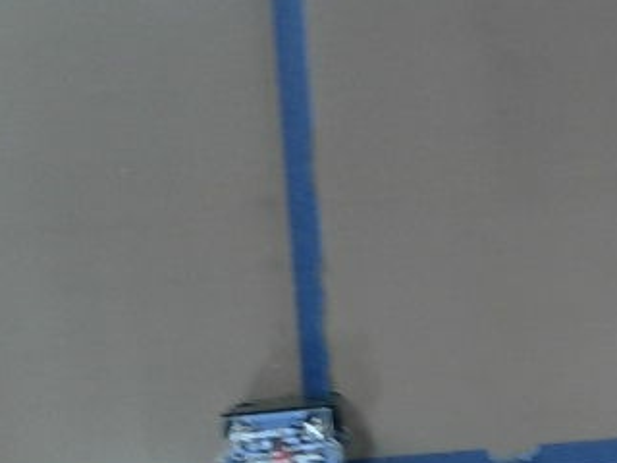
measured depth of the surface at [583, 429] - 31.3 cm
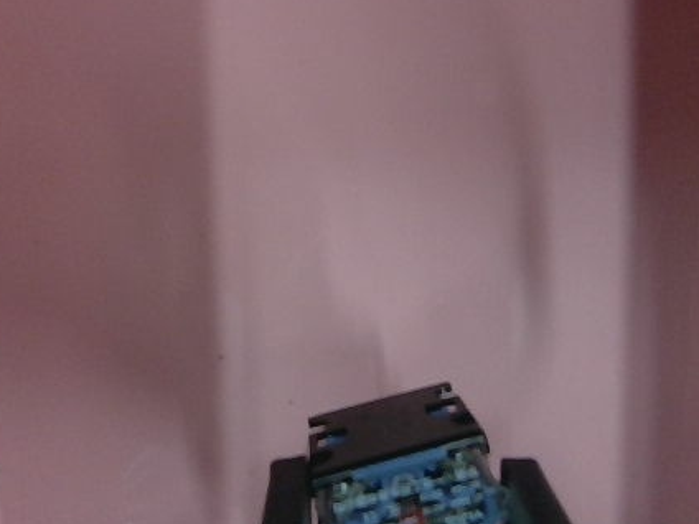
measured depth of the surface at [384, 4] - 17.2 cm
